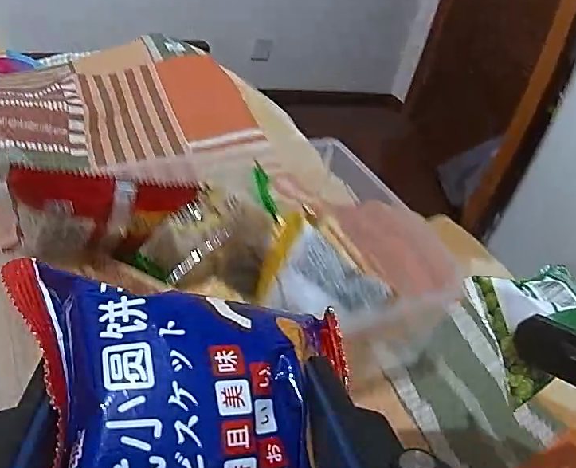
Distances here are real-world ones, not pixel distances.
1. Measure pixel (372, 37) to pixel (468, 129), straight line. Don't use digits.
Sixty centimetres.
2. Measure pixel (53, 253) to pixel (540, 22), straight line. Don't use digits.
One hundred ninety-six centimetres.
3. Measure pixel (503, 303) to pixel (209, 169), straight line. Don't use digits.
Twenty centimetres.
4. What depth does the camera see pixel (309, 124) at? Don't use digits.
Two hundred one centimetres.
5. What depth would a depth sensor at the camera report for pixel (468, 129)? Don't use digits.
Two hundred six centimetres.
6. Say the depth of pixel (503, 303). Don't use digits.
Nineteen centimetres.
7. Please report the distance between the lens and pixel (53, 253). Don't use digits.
Twenty-three centimetres.
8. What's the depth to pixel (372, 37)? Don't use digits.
Two hundred thirteen centimetres.
